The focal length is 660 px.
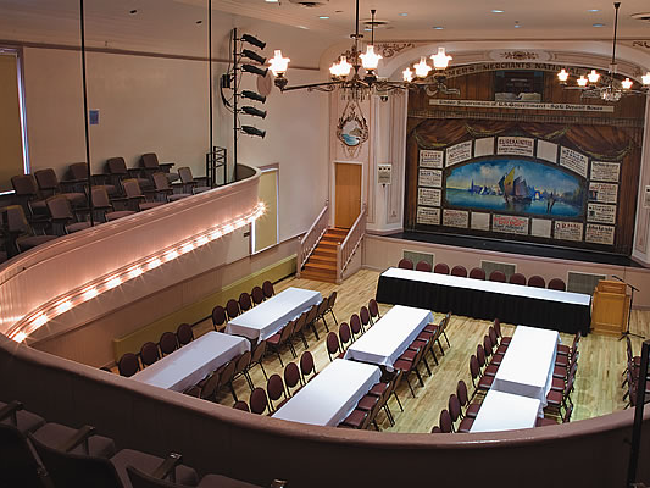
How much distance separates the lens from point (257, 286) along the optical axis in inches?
605

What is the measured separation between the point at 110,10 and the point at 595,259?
11672 mm

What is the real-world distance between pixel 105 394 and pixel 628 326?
38.7ft

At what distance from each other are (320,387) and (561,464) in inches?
211

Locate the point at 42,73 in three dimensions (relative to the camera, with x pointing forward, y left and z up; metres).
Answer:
(10.69, 4.48, 2.70)

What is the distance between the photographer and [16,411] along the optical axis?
15.0 feet

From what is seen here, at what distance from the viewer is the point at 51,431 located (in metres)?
4.37

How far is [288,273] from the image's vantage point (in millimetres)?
16964

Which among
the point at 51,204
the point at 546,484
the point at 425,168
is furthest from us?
the point at 425,168

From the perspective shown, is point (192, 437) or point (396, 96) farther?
point (396, 96)

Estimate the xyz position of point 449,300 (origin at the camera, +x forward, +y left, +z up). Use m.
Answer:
(14.20, -2.69, -1.23)

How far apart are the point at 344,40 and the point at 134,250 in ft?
31.9

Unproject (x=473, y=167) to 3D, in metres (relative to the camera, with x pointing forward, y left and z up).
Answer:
(17.40, -3.95, 2.02)

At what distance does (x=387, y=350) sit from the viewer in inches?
412

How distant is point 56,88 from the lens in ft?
36.0

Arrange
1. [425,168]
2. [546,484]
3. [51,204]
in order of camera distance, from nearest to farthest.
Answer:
[546,484], [51,204], [425,168]

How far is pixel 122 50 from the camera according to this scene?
11985mm

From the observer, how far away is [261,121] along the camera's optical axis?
50.1 ft

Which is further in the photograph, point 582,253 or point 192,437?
point 582,253

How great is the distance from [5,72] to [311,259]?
8.81 m

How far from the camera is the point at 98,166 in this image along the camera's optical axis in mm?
11980

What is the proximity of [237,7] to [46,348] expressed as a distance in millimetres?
6584

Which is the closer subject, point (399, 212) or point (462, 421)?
point (462, 421)
